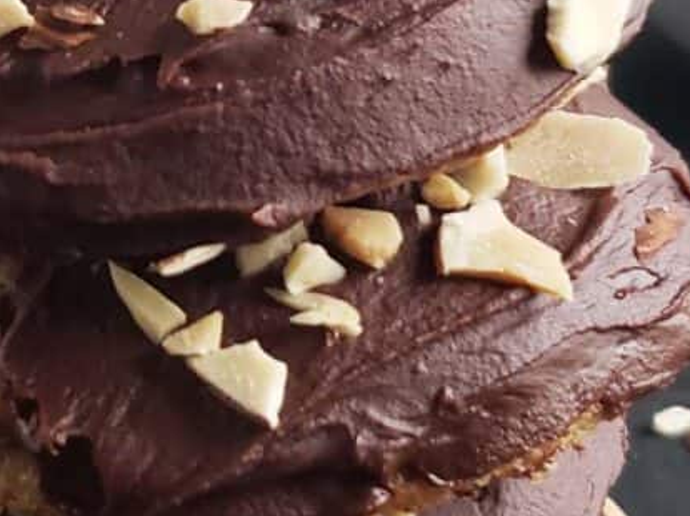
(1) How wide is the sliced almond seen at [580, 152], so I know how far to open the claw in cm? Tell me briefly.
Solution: Around 0.6 cm, I'd say.
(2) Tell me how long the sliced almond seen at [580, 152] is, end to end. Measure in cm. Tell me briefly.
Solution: Somewhere around 1.2 cm.
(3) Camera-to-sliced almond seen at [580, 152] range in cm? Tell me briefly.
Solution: Close to 25.2 cm.
